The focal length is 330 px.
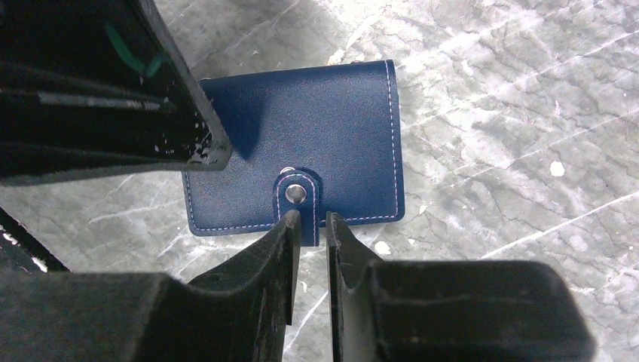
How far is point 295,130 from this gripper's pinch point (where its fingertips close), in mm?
42

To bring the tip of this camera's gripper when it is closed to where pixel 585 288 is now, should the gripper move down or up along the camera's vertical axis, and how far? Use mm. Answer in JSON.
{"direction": "down", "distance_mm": 37}

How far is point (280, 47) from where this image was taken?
162 millimetres

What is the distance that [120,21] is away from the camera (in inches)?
3.33

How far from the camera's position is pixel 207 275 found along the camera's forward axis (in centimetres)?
8.1

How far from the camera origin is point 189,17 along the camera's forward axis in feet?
0.54

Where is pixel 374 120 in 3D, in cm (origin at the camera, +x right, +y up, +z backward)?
(2.2, 2.7, -14.8)

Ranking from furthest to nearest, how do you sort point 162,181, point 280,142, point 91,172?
point 162,181, point 280,142, point 91,172

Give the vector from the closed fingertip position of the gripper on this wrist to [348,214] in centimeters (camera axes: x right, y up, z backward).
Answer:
(1.7, 0.2, -0.6)

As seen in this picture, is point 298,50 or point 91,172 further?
point 298,50

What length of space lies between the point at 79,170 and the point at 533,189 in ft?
0.62

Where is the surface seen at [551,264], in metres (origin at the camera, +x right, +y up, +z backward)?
(0.116, -0.043, -0.166)

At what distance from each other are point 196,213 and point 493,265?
0.15 m

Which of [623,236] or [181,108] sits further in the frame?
[623,236]

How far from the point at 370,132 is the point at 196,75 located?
9.4 centimetres

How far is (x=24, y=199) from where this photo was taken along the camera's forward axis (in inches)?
7.10

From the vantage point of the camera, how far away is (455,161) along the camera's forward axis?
16.3 cm

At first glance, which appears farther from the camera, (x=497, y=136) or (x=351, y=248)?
(x=497, y=136)

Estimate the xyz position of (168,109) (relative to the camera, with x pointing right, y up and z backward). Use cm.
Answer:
(-5.1, 2.3, -10.6)

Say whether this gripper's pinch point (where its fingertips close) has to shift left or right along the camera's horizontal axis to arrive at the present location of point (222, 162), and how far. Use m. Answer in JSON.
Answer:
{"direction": "left", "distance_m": 0.036}

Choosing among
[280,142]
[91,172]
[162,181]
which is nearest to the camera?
[91,172]

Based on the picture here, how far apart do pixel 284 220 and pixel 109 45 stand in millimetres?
83

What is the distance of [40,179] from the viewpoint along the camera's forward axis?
83 mm

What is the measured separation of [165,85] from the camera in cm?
10.1

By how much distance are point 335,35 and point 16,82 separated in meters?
0.12

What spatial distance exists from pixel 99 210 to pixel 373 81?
0.16 metres

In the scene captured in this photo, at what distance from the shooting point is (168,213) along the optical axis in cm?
17.6
